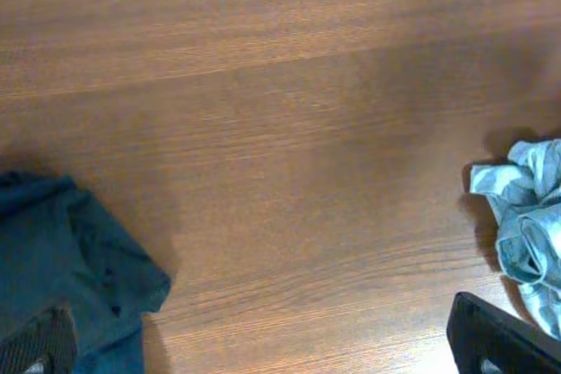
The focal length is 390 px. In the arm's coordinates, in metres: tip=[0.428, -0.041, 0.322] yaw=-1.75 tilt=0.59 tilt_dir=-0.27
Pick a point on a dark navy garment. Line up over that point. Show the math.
Dark navy garment: at (6, 243)
Spot straight below the gripper: (245, 249)
Error right in the picture ≈ -0.207 m
Error up in the picture ≈ 0.007 m
Picture right, in the arm's axes = (cos(yaw), sin(yaw)) = (cos(-1.75), sin(-1.75)) = (-0.178, -0.984)
Picture up, in the arm's axes = (-sin(yaw), cos(yaw)) = (0.984, -0.178)
Move = error right × picture right + error up × picture up = -0.207 × (-0.178, -0.984) + 0.007 × (0.984, -0.178) = (0.044, 0.202) m
Goal = tip + move = (0.428, -0.041) + (0.044, 0.202) = (0.472, 0.161) m
Length of the move = √(0.044² + 0.202²) = 0.207 m
Already lined up (within 0.02 m)? 0.207 ≥ 0.02, so no
